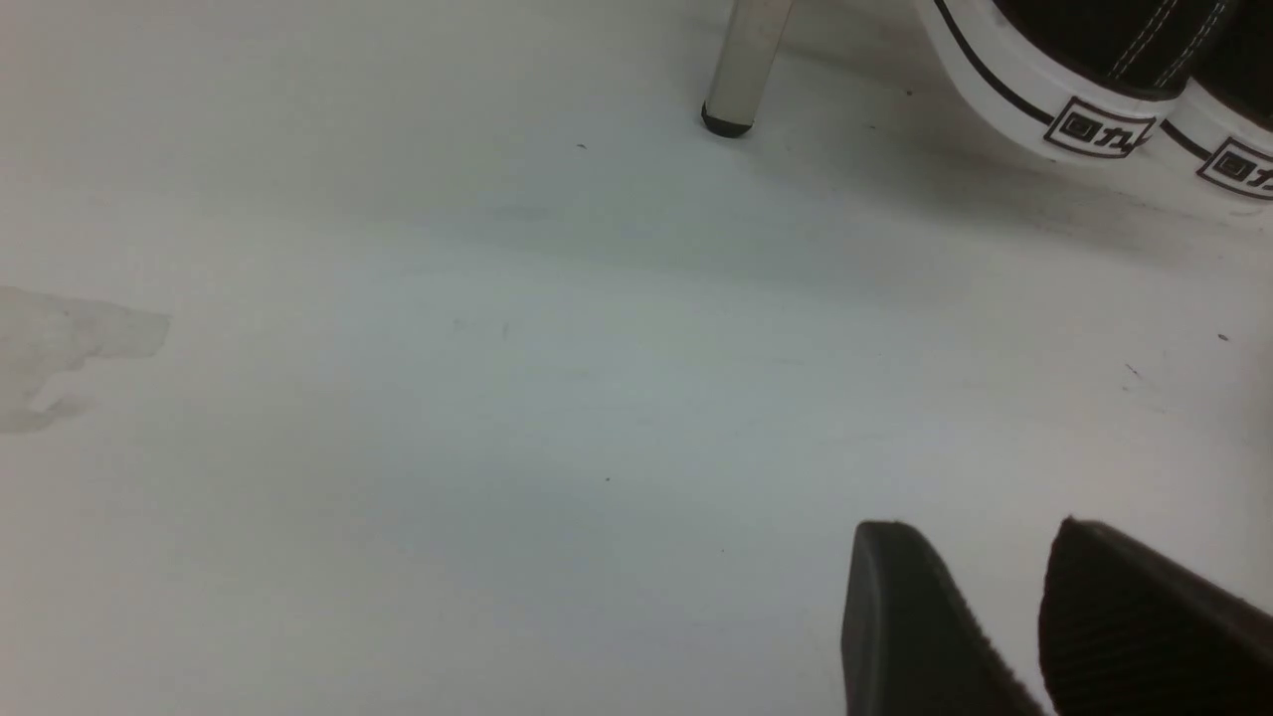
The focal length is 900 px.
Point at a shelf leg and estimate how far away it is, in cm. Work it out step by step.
Position in the image: (741, 60)
Endpoints: (719, 57), (768, 72)
Apparent size = sqrt((768 - 719)**2 + (72 - 57)**2) = 51 px
True size ~ 2.0 cm
Distance from the camera = focal length * true size / apparent size = 900 * 2.0 / 51 = 35.3 cm
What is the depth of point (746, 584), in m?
0.238
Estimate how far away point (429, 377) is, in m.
0.257
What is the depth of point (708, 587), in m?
0.234
